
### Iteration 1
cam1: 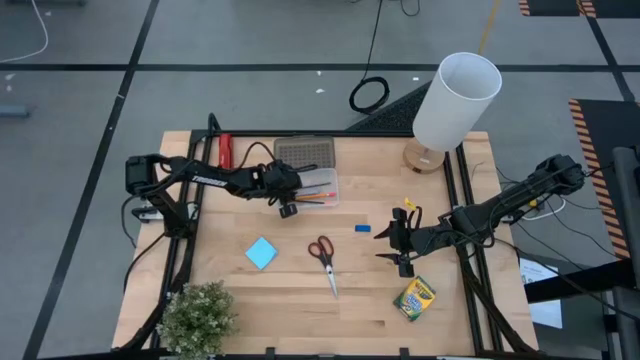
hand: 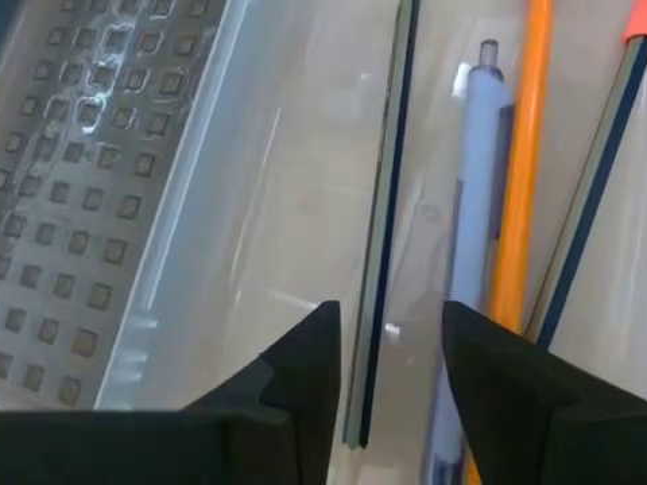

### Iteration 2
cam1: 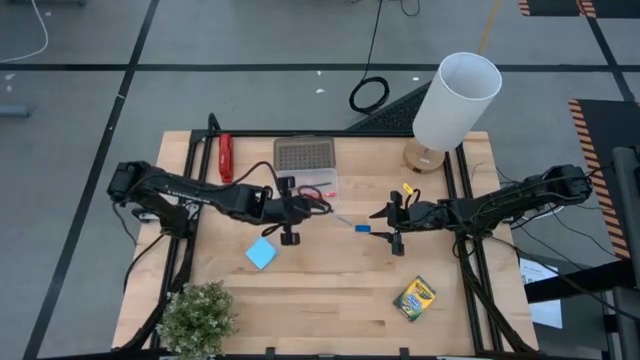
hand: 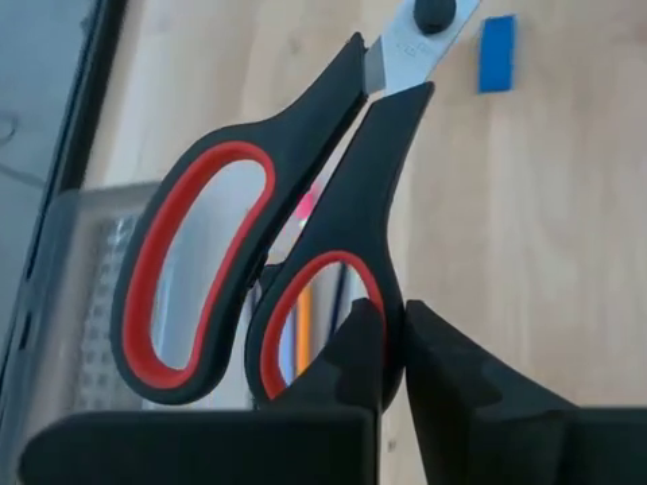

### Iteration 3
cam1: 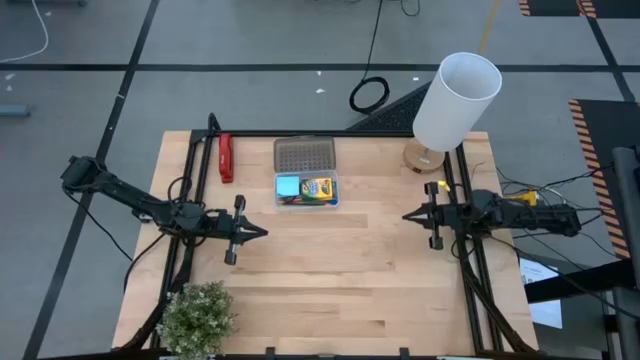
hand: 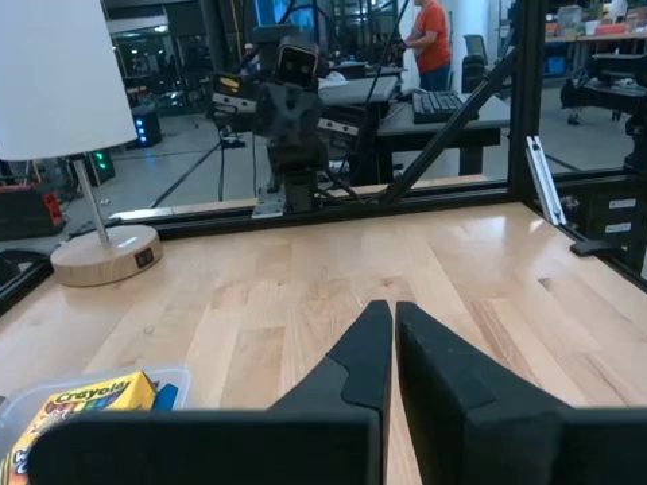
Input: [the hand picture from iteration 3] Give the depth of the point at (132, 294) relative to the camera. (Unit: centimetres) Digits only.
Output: 55.8
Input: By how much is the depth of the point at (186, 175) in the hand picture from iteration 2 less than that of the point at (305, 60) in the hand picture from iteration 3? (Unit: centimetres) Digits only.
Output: 40.7
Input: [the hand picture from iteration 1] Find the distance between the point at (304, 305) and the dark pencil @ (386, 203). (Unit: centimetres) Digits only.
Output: 4.1
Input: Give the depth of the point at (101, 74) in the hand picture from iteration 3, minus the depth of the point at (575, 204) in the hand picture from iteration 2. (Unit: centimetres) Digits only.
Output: 32.2
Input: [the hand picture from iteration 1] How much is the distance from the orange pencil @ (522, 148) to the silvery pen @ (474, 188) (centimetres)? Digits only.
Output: 1.8
